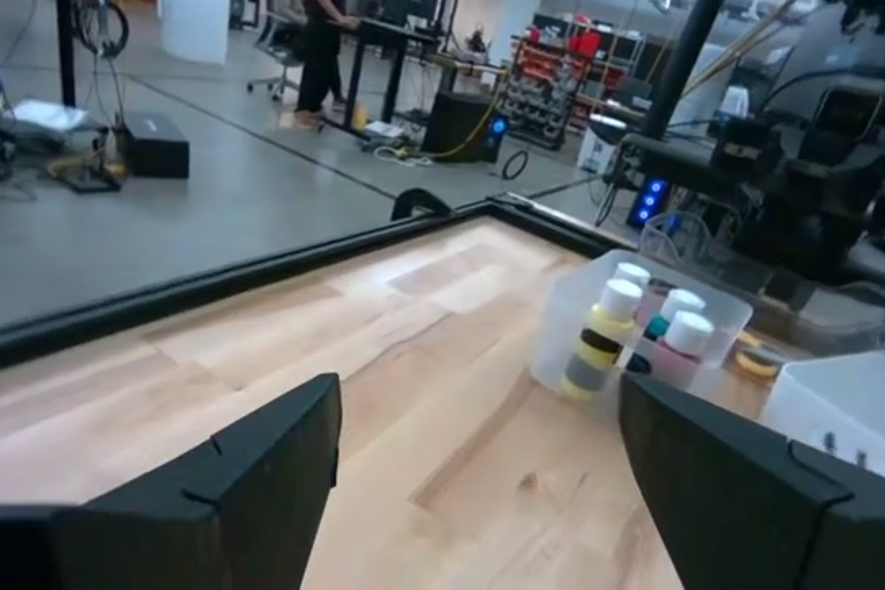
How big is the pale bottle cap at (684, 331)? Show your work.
Real size ≈ 2.8 cm
Edge pixels: (670, 324), (708, 343)
Size in the image = √((708 − 670)² + (343 − 324)²) = 42 px
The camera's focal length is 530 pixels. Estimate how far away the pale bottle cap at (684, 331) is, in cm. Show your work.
Depth = focal length × real size ÷ size in the image = 530 × 2.8 ÷ 42 = 35.3 cm
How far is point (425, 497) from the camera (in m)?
0.306
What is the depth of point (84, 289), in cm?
187.9
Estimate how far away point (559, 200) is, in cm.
466.0
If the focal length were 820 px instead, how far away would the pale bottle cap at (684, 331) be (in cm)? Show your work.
Depth = focal length × real size ÷ size in the image = 820 × 2.8 ÷ 42 = 54.7 cm
